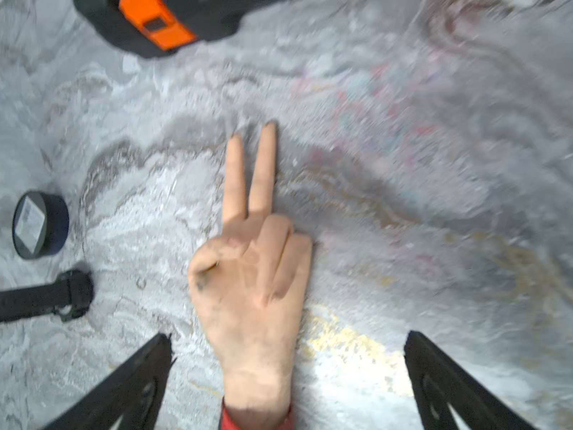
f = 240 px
Which is nearer in depth, the watch strap seen at (25, 301) or the point at (60, 110)? Answer: The watch strap seen at (25, 301)
What's the depth to the point at (477, 312)? Answer: ~14.8 centimeters
If you measured from the camera, would the point at (205, 395) or the point at (95, 243) be closer? Answer: The point at (205, 395)
I want to know how far the point at (334, 228) is from the camera. Answer: ~18.4 centimeters
How far into the scene is the point at (285, 102), counting from the camera? Answer: ~20.7 centimeters
The watch strap seen at (25, 301) and the point at (285, 102): distance? Answer: ~30.7 centimeters
